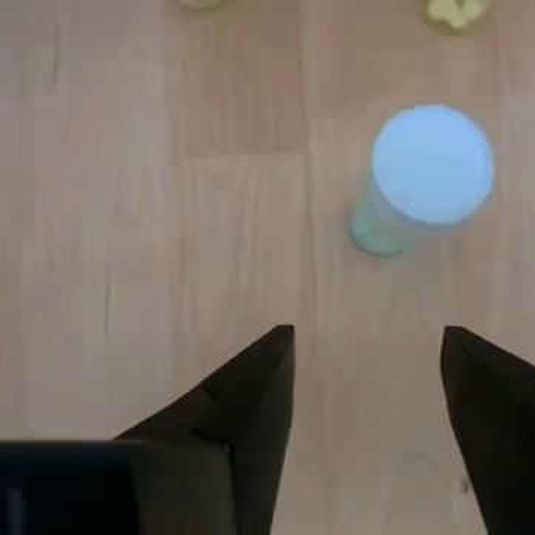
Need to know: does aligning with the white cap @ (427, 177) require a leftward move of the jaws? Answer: no
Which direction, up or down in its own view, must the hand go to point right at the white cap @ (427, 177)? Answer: up
